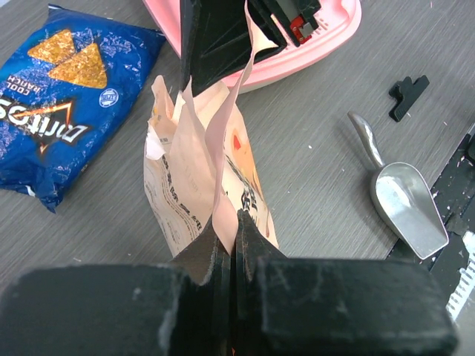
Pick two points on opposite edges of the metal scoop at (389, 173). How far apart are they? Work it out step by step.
True size ≈ 21.9 cm
Edges: (361, 117), (430, 255)
Apparent size = √((430 - 361)² + (255 - 117)²) = 154 px
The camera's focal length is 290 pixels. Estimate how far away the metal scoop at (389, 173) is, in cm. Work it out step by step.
Depth = focal length · true size / apparent size = 290 · 21.9 / 154 = 41.2 cm
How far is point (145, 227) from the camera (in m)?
0.403
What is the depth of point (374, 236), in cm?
43.3
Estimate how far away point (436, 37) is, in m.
0.527
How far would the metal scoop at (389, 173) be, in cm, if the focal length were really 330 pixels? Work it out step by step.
Depth = focal length · true size / apparent size = 330 · 21.9 / 154 = 46.9 cm
